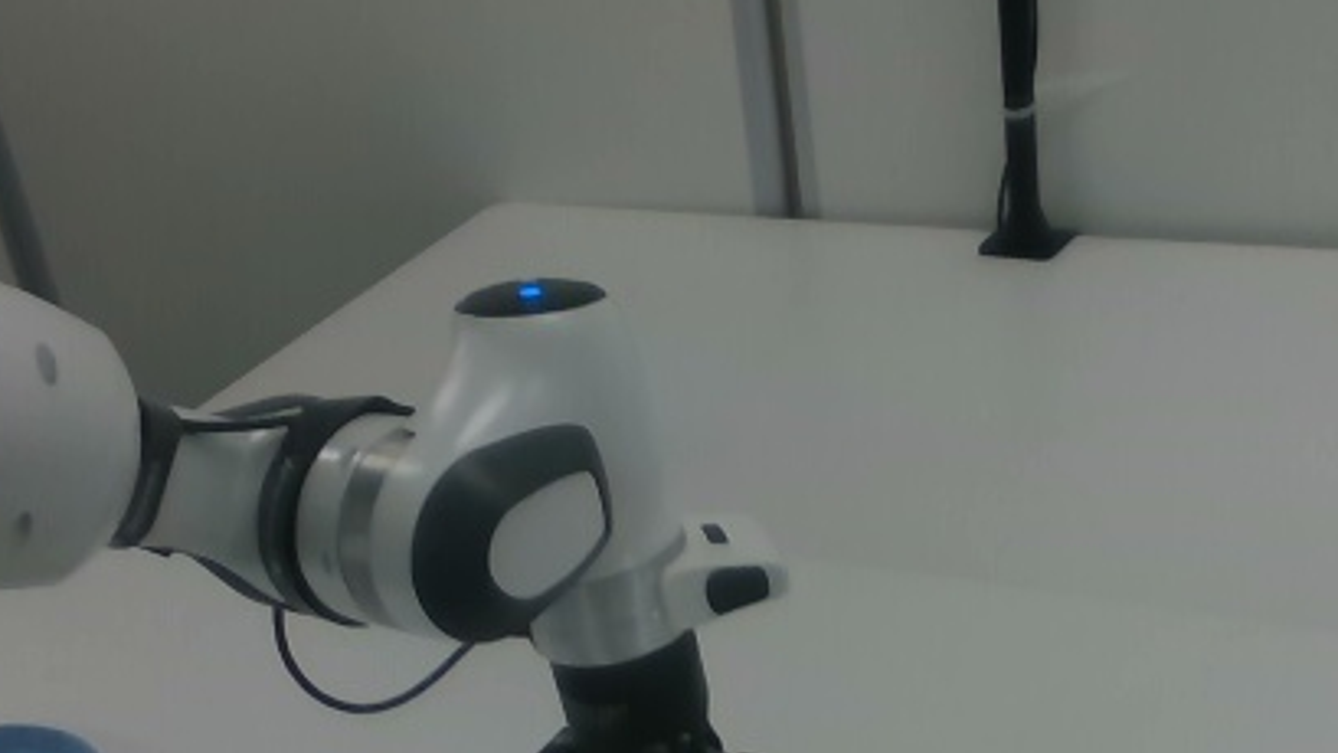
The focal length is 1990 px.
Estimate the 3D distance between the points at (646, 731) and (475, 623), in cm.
15.2
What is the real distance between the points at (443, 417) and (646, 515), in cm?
12.1
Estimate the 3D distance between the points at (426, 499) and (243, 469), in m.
0.107
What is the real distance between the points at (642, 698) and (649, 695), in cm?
0.4
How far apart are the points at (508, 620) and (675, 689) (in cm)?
13.7
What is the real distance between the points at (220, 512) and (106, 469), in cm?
20.0
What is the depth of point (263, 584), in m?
0.897
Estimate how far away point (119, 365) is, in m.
0.692
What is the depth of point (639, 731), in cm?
97.4
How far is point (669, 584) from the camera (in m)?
0.939
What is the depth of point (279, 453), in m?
0.878
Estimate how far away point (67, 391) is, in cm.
65.8
